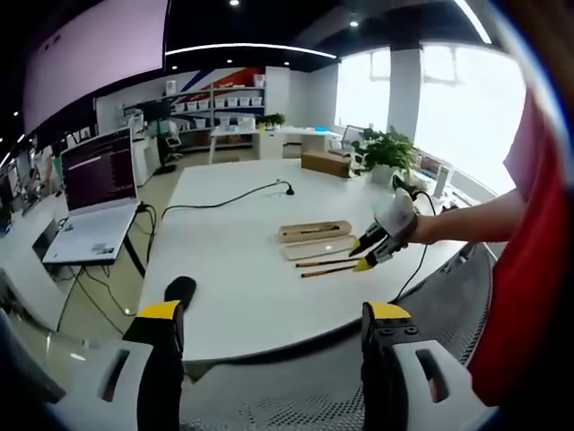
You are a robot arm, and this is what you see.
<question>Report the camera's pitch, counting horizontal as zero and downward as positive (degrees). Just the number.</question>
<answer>31</answer>
